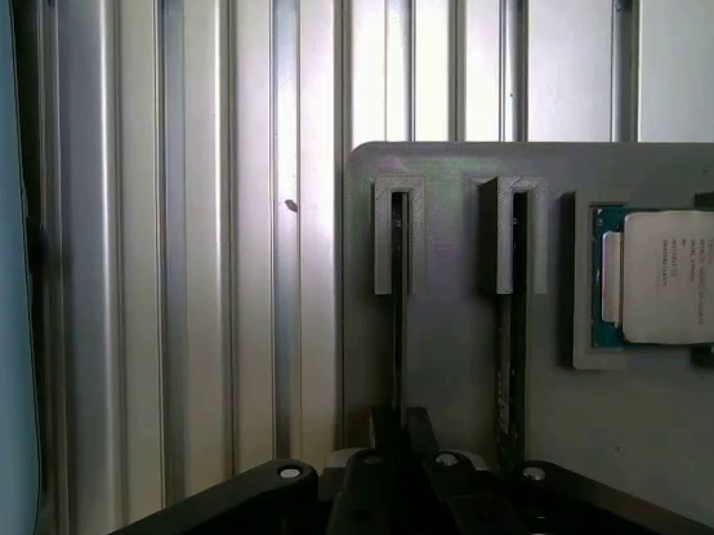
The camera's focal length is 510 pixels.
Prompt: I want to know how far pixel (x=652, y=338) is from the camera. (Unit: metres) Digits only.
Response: 0.159

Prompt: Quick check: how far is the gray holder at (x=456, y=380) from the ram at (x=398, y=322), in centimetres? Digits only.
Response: 3.0

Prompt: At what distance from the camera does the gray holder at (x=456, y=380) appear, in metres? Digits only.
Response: 0.173

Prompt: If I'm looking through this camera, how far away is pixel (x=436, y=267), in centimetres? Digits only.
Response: 17.2

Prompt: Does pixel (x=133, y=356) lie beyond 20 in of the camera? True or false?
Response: False

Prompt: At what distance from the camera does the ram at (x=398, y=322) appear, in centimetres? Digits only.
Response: 16.7

